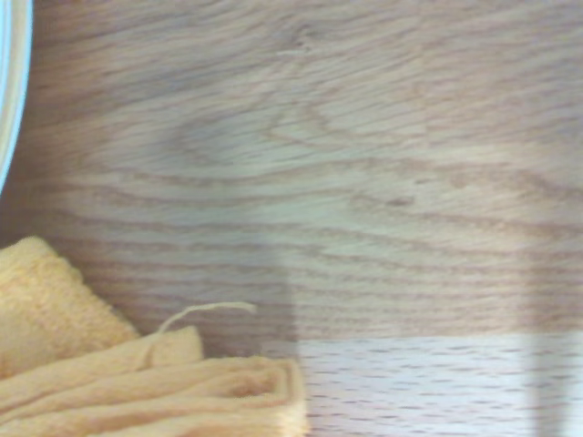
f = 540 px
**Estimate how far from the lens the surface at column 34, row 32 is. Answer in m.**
0.159 m

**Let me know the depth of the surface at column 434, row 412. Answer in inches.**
5.8 in

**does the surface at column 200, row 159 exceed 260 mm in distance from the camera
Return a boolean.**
false

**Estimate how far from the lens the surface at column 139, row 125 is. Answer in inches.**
6.1 in

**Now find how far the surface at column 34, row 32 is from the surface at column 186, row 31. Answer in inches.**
1.8 in

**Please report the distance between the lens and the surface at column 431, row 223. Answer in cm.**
14.7 cm

